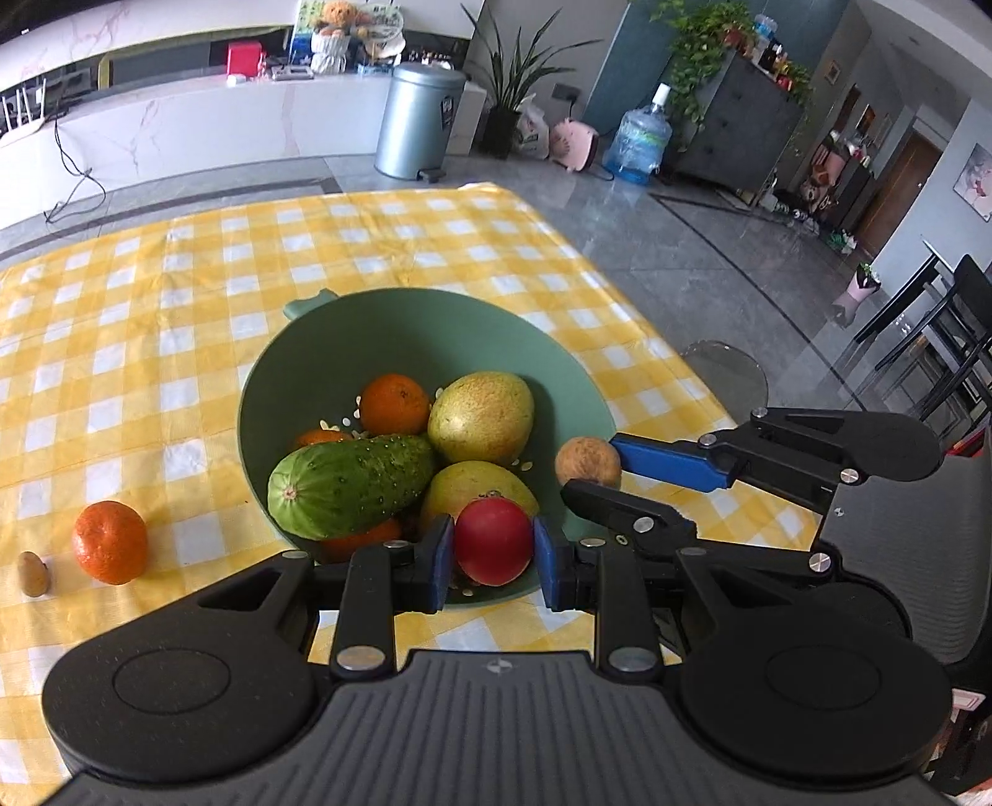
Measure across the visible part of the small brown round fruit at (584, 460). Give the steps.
True span: about 2.8 cm
Edges: (555, 459), (620, 462)
Span in pixels = sqrt((620 - 555)^2 + (462 - 459)^2) = 65 px
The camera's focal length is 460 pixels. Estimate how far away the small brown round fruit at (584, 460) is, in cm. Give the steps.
Distance from the camera = focal length * true span / span in pixels = 460 * 2.8 / 65 = 19.8 cm
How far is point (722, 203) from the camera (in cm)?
263.0
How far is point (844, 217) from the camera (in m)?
3.73
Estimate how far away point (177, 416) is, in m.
0.26
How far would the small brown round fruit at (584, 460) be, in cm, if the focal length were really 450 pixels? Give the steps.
Distance from the camera = focal length * true span / span in pixels = 450 * 2.8 / 65 = 19.4 cm
